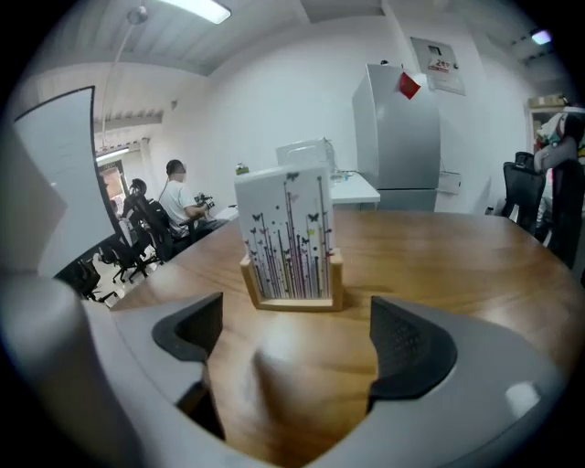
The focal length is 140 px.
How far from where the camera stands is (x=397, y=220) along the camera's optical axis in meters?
0.295

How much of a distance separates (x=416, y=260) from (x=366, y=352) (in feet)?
0.529

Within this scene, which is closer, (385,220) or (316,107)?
(385,220)

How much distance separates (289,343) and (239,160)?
7.223ft

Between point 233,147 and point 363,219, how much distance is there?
215.0 cm

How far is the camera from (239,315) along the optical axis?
150mm

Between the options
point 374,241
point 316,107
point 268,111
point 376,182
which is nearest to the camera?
point 374,241

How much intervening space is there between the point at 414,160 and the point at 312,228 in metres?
1.093

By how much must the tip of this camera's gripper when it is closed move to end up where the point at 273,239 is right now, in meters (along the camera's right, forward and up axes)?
(-0.014, 0.034, 0.046)

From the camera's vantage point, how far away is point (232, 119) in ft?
5.055

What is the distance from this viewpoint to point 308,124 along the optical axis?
128.7 cm

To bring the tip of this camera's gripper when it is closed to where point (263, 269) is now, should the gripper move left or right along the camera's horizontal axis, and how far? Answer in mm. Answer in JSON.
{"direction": "left", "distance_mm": 27}

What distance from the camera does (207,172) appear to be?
2146 millimetres

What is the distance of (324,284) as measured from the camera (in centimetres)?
14.2

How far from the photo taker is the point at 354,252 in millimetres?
223

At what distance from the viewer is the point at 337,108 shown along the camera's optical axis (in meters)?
1.096

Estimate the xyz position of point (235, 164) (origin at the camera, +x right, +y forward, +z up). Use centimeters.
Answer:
(-88.8, 187.1, 101.9)

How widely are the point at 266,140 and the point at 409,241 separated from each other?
6.125ft

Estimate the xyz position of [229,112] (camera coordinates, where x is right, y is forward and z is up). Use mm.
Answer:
(-923, 1505, 1717)

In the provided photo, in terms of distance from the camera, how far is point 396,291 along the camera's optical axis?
0.140 metres

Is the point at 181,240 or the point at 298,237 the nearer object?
the point at 298,237

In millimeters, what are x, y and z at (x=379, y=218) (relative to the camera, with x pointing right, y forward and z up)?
(221, 323, 38)

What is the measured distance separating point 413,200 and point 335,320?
1.141 meters

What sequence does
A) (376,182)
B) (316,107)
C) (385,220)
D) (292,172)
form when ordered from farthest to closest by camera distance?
(316,107), (376,182), (385,220), (292,172)

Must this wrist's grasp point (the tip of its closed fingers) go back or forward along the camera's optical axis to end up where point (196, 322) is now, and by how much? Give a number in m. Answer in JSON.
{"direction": "back", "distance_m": 0.039}

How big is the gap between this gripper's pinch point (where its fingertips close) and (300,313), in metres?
0.056
